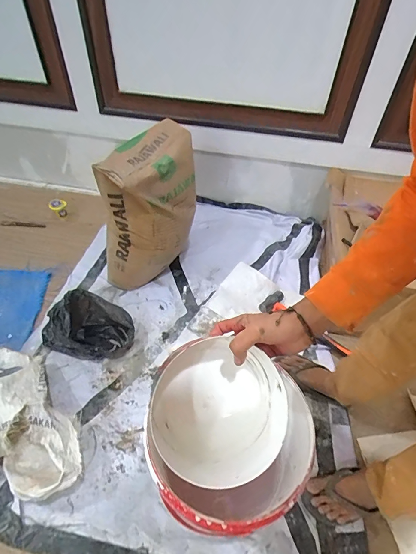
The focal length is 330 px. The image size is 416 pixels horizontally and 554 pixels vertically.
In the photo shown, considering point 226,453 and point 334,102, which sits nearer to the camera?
point 226,453

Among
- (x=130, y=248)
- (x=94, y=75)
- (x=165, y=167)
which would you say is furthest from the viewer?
(x=94, y=75)

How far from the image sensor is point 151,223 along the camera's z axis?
102.9 cm

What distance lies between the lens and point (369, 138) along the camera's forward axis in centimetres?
123.9

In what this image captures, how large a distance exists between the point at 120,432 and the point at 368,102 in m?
1.335

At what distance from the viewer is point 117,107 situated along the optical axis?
1219 mm

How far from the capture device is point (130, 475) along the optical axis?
844 mm

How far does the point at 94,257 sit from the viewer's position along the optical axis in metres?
1.308

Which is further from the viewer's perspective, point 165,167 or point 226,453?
point 165,167

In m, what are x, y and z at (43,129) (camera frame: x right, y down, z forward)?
(-0.619, -0.558, 1.254)

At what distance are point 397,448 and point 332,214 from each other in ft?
2.600

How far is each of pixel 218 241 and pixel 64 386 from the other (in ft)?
2.642

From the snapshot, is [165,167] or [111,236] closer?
[165,167]

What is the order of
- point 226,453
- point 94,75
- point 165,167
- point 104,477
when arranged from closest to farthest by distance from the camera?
point 226,453 < point 104,477 < point 165,167 < point 94,75

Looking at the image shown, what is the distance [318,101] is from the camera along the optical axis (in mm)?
1158

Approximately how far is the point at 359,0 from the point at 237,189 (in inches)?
29.52

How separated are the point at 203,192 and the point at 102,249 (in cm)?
49.8

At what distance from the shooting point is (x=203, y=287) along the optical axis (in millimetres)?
1261

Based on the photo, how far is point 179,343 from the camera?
3.559 feet

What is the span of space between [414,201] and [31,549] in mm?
994

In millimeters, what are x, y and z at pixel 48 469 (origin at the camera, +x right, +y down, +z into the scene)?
(-388, 471, 809)

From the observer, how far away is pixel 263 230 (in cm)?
147.0

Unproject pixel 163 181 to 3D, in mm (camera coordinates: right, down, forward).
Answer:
(-133, -285, 988)
